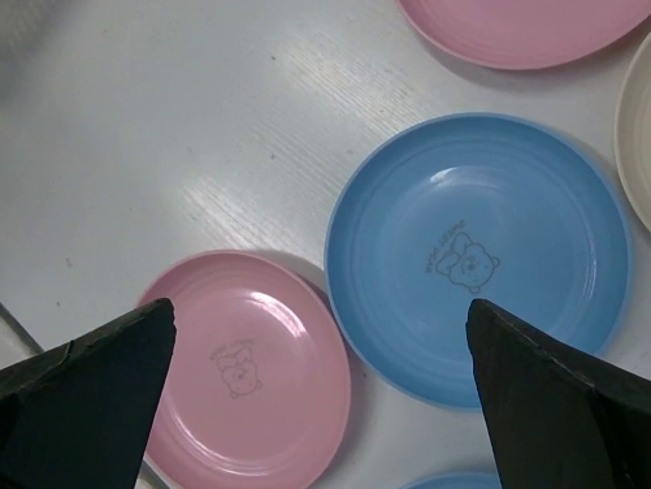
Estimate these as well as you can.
Guess how far the blue plate seen at (476, 262) is from the lens. Report lengths in millimetres. Answer in a sentence.
Answer: The blue plate seen at (476, 262) has a depth from the camera of 355 mm.
Could you check if the surface at (1, 271) is closer to the camera than 920 mm? (yes/no)
Answer: yes
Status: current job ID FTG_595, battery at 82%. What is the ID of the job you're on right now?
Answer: The current job ID is FTG_595.
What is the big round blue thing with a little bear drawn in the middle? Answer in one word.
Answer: Plate
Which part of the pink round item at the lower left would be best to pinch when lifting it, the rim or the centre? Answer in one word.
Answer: Rim
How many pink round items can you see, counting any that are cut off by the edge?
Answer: There are two pink round items in view.
Distance between the surface at (326, 368) and the surface at (33, 315) please
Report lengths in millimetres. Answer in a sentence.
Answer: The Euclidean distance from the surface at (326, 368) to the surface at (33, 315) measures 296 mm.
Not the pixel distance, the real one: how far is the blue plate seen at (476, 262) from the surface at (1, 271)? Report lengths in millimetres. Answer in a sentence.
Answer: From the blue plate seen at (476, 262) to the surface at (1, 271) it is 444 mm.
